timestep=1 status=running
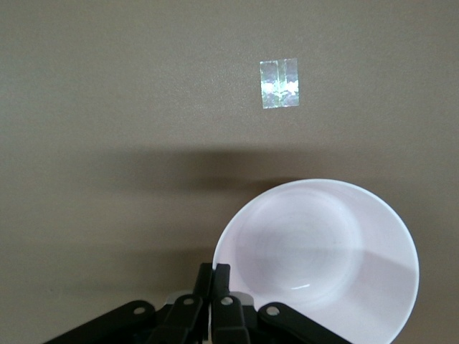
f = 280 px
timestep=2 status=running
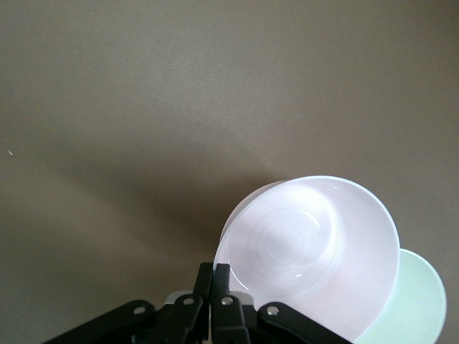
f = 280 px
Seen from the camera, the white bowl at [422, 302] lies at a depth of 25.1 cm.
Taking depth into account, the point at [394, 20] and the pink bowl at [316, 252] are 20.6 cm apart.
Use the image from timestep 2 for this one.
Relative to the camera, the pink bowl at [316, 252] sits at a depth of 21.4 cm.
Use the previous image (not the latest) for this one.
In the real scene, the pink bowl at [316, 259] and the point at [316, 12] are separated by 16.6 cm, point to point.
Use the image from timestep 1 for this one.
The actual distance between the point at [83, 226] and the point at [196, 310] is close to 13.4 cm.
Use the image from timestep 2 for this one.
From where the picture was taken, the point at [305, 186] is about 20.6 cm away.
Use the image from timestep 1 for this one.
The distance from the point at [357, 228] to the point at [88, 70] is 21.0 cm.
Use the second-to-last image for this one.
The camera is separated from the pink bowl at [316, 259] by 20.2 cm.
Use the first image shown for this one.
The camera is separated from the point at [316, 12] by 17.3 cm.
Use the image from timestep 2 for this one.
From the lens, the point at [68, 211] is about 23.5 cm away.
